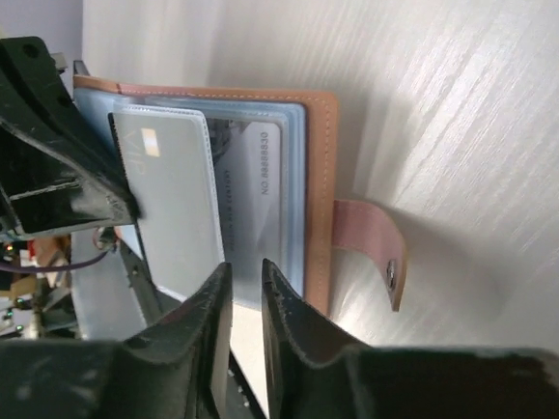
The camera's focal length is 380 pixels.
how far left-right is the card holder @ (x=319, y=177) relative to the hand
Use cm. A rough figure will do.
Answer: Right by 3 cm.
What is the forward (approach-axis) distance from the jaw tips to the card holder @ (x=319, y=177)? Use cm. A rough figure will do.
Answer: 2 cm.
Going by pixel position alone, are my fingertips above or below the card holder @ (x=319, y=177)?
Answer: Below.
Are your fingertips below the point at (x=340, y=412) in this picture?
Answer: No.
